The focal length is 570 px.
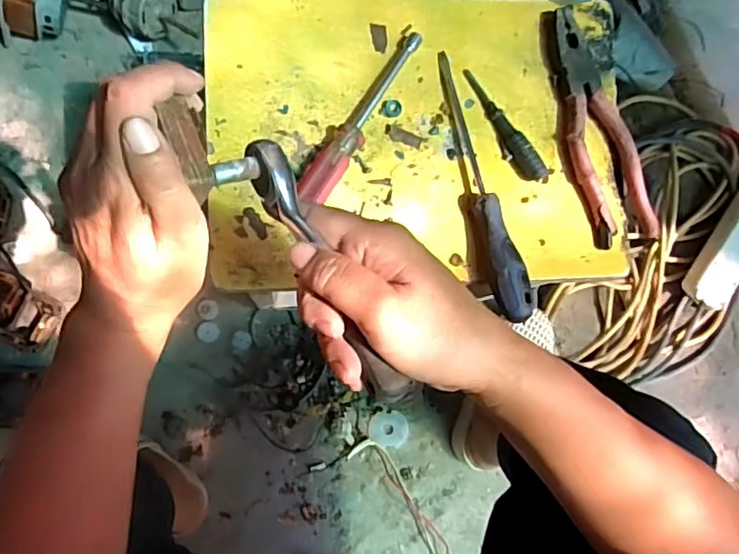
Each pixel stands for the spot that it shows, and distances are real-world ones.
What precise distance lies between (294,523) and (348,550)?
89 millimetres

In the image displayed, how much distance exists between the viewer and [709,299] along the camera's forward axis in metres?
0.906

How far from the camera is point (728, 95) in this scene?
1.058 metres

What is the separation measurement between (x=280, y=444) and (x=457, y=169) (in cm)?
53.1

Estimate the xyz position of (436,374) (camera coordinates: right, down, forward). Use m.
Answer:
(0.031, 0.046, 0.268)

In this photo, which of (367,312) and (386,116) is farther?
(386,116)

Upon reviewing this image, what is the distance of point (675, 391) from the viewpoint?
0.919 metres

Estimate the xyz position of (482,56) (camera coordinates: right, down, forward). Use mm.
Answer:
(92, -178, 474)

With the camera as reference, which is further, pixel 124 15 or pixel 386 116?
pixel 124 15

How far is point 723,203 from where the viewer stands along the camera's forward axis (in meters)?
0.936

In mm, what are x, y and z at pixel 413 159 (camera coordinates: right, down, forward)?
(34, -92, 455)

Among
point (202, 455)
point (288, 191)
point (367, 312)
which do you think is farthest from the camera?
point (202, 455)

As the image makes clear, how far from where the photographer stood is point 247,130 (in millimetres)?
438

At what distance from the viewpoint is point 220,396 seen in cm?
82.3

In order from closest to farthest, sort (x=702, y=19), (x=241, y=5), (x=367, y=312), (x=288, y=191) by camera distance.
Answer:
(x=367, y=312) < (x=288, y=191) < (x=241, y=5) < (x=702, y=19)

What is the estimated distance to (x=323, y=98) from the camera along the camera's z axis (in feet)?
1.476

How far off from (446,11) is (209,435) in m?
0.633

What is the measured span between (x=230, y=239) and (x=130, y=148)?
0.170 metres

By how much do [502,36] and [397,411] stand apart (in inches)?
21.43

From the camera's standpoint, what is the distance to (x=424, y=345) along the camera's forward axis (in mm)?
265

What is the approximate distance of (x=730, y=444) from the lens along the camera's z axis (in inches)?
36.04

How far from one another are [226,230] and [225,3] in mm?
173
